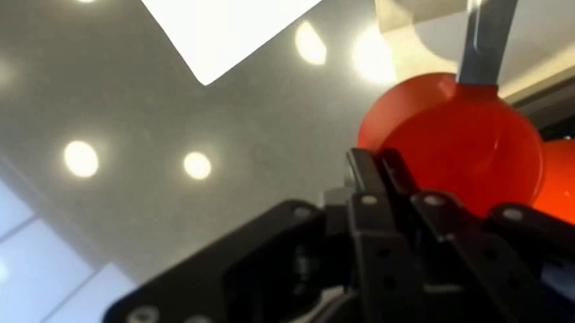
How far away from the viewer does the surface at [459, 119] sit in centimeters? Just the number. Answer: 16.2
How far from the camera would you say the surface at [372, 198] is in centimeters? Just the number. Answer: 13.0
In this picture, how far from the camera is the metal handle near [493, 6] in centimeters? Just the number. Answer: 14.0
